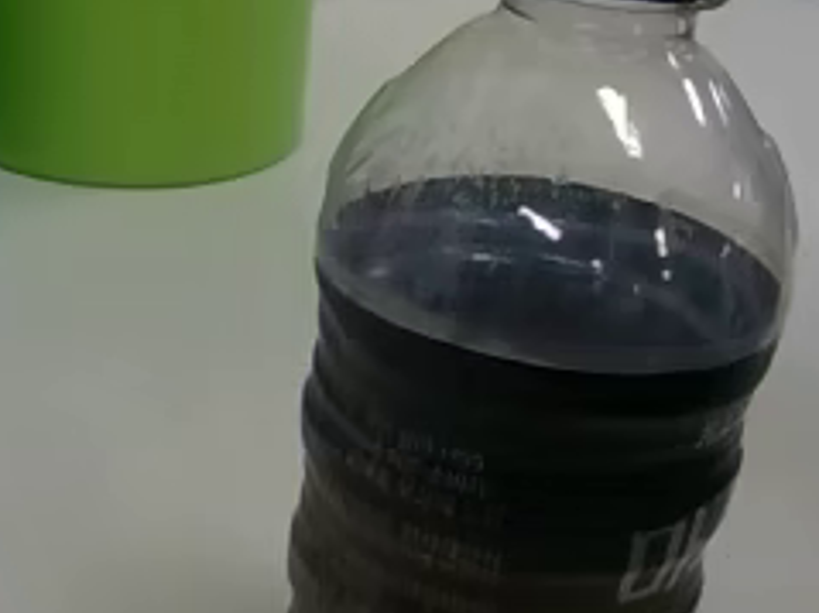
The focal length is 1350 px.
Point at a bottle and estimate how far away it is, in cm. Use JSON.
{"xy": [549, 299], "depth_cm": 16.9}
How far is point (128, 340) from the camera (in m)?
0.421
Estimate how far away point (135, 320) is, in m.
0.435
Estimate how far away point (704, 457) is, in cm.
18.8
